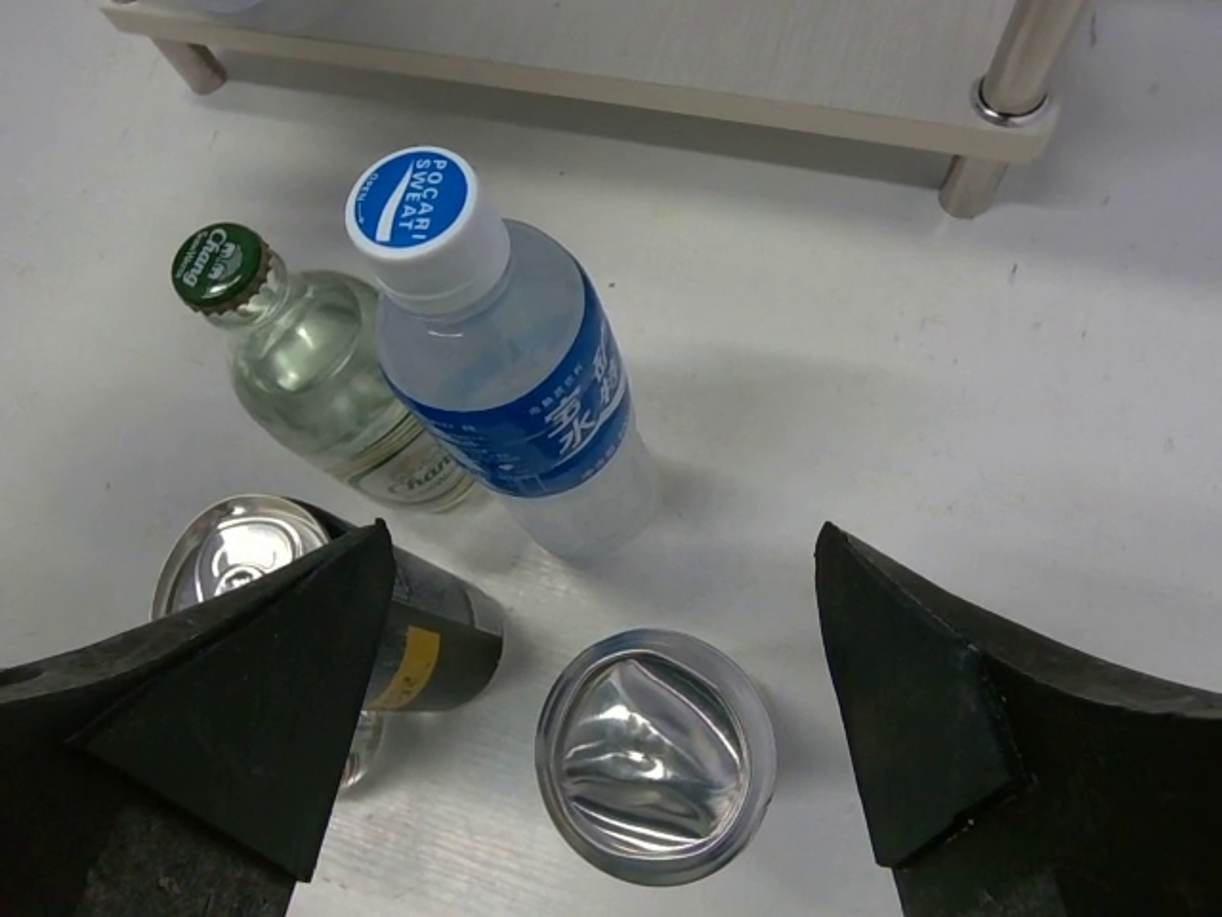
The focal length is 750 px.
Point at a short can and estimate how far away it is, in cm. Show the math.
Position in the image: (653, 755)
Endpoints: (535, 757), (776, 757)
Size in pixels = 776 - 535 = 241 px
True size: about 5.5 cm
Depth = focal length * true size / size in pixels = 750 * 5.5 / 241 = 17.1 cm
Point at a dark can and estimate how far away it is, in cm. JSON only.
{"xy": [443, 640], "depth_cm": 25.7}
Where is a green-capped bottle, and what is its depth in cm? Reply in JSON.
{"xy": [316, 365], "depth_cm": 23.8}
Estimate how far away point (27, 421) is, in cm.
40.1
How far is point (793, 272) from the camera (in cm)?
37.1
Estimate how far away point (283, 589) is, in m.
0.11
